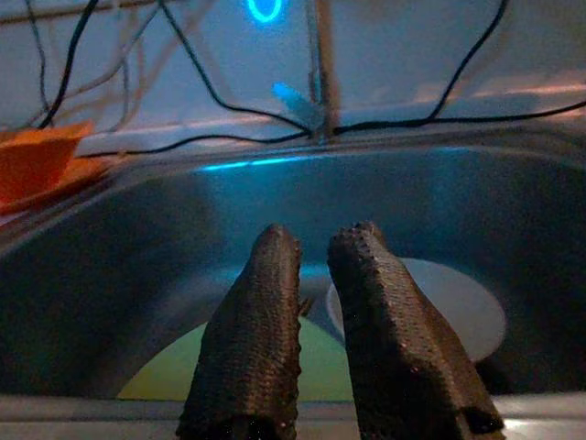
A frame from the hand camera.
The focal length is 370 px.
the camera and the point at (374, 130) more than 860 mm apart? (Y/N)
N.
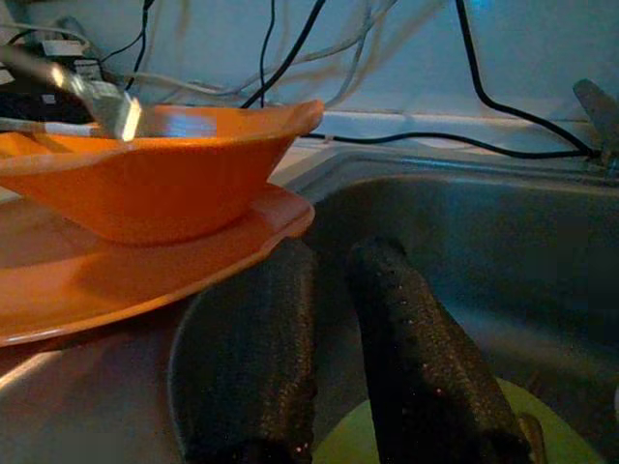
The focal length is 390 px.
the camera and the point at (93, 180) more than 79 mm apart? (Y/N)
Y.
